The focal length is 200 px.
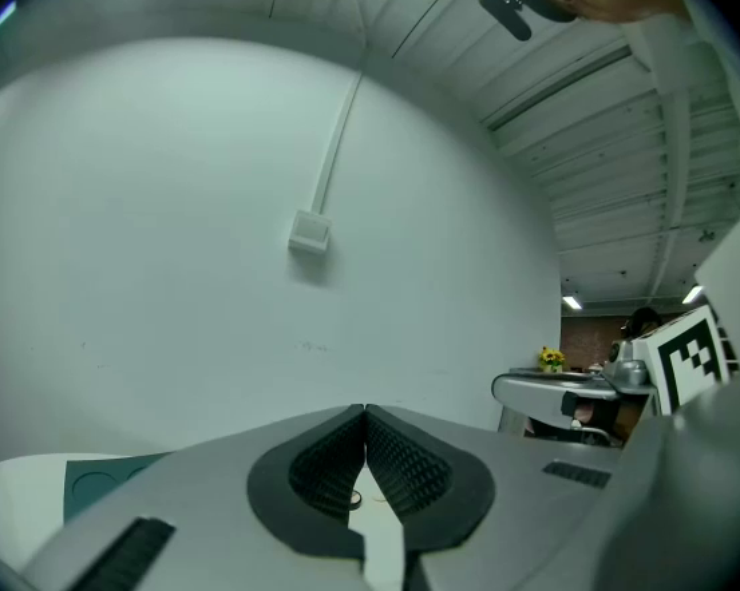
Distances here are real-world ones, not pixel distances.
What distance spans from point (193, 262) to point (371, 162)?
58.4cm

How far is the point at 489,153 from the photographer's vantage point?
1017 millimetres

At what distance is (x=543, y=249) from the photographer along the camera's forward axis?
49.38 inches

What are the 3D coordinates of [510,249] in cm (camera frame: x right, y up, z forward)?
(74.8, 25.1, 95.7)

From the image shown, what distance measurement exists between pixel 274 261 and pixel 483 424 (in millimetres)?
1043

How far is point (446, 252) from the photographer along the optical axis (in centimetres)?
70.5

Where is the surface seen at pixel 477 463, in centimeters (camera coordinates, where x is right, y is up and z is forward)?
(3.4, -5.2, 4.8)

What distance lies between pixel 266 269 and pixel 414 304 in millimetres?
424

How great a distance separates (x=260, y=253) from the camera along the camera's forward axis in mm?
429

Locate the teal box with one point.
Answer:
(111, 475)

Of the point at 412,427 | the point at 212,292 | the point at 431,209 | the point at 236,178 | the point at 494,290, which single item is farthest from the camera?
the point at 494,290

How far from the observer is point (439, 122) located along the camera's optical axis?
81.7cm

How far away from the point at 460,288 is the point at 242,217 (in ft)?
2.388

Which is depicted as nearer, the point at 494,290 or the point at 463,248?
the point at 463,248

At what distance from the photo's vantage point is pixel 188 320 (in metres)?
0.343

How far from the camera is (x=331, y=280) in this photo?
50.3 cm

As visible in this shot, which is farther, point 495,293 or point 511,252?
point 511,252

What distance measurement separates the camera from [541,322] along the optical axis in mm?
1110
